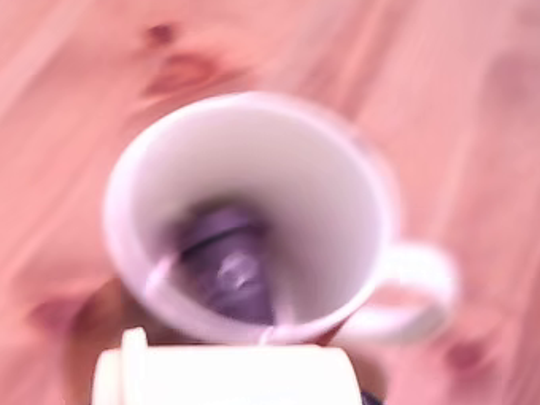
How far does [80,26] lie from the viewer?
34.0 cm

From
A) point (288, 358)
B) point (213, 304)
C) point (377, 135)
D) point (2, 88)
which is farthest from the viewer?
point (377, 135)

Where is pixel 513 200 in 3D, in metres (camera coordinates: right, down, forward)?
(0.105, 0.000, 0.325)

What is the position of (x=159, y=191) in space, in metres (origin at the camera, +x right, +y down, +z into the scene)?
(-0.036, -0.004, 0.233)

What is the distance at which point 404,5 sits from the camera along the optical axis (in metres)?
0.39

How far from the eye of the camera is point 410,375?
27.0 cm

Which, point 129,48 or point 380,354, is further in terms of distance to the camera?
point 129,48

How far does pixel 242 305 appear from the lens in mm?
241

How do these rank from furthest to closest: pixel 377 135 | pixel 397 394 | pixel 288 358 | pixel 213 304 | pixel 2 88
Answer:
1. pixel 377 135
2. pixel 2 88
3. pixel 397 394
4. pixel 213 304
5. pixel 288 358

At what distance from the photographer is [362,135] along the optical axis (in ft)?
1.09

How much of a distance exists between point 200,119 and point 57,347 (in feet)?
0.33

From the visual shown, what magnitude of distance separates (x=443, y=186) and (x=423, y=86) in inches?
2.28

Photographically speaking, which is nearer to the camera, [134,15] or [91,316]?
[91,316]

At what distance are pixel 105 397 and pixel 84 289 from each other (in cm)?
16.5

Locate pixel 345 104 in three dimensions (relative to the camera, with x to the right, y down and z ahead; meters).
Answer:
(0.034, -0.045, 0.340)

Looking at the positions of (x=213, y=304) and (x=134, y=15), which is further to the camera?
(x=134, y=15)

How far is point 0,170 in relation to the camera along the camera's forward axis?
0.945 ft

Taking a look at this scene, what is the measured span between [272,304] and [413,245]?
81mm

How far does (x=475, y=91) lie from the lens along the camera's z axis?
359 millimetres

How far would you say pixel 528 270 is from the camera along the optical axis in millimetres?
306

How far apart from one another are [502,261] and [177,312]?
0.561 ft

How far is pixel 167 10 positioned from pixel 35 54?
0.07 metres

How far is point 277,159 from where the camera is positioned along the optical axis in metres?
0.24
